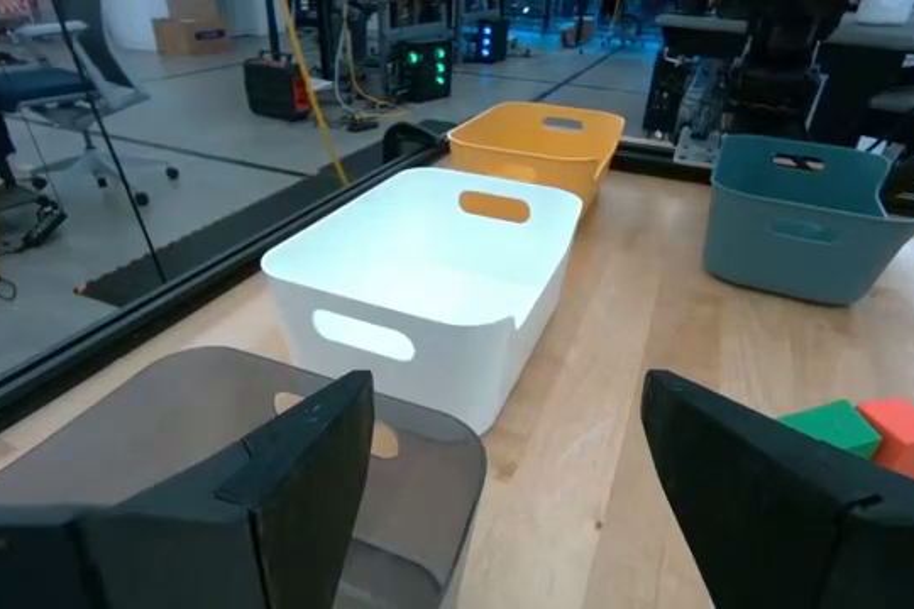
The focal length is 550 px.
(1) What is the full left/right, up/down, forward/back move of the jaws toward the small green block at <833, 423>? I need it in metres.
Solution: right: 0.183 meters, down: 0.095 meters, forward: 0.147 meters
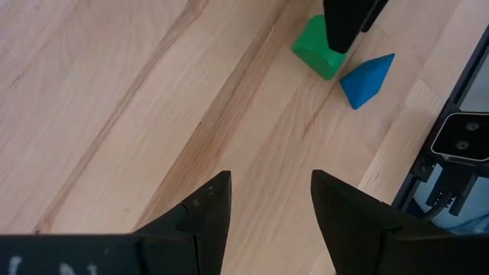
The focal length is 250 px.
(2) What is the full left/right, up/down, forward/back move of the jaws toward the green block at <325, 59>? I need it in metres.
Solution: right: 0.043 meters, up: 0.049 meters, forward: 0.080 meters
